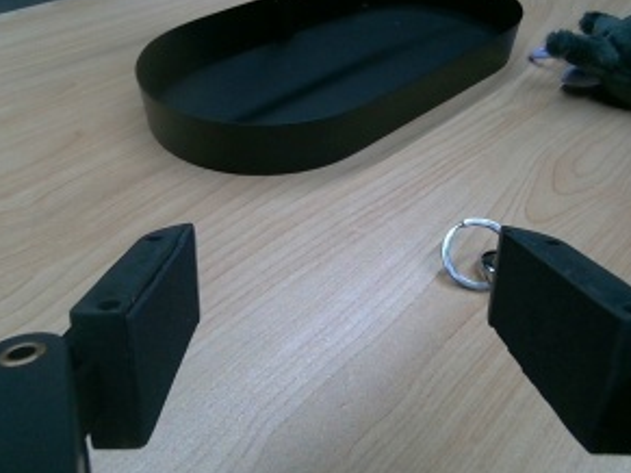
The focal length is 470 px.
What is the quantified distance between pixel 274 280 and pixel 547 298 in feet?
0.41

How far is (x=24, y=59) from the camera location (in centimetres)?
34.2

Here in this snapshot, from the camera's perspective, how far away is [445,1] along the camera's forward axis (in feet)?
1.33

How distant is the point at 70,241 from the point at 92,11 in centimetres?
30.4

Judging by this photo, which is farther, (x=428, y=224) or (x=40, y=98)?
(x=40, y=98)

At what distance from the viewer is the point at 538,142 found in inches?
10.70

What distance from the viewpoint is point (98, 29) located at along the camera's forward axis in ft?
1.26

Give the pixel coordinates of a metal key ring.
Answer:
(471, 254)

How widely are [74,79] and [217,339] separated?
0.812 ft

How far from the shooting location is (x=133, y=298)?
70 mm

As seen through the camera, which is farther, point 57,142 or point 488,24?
point 488,24

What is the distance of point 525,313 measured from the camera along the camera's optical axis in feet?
0.30

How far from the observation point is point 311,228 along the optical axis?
0.717 feet

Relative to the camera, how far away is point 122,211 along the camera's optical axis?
0.737ft

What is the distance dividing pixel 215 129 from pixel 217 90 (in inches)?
3.44

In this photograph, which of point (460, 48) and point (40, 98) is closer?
point (40, 98)

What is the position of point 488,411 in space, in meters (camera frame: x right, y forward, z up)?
(0.057, 0.158, -0.058)

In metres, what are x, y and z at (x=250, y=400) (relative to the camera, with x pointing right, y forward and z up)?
(-0.022, 0.159, -0.056)
